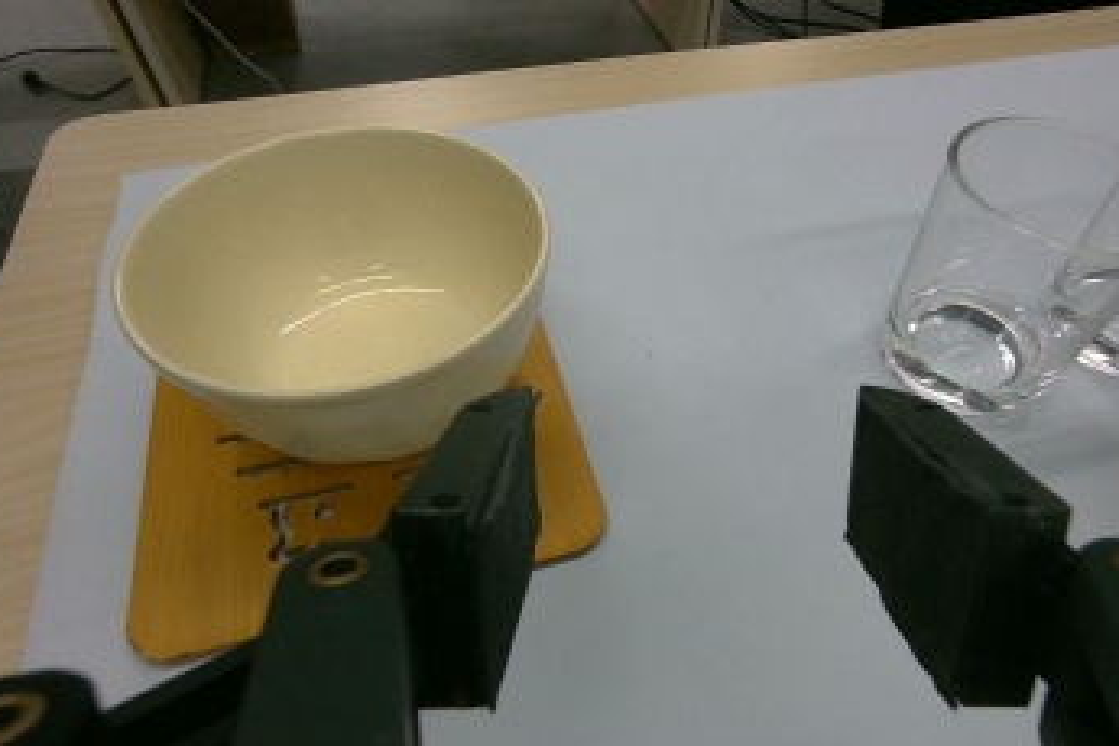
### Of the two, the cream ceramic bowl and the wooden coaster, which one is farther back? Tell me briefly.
That would be the cream ceramic bowl.

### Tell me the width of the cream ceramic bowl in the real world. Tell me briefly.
It's about 114 millimeters across.

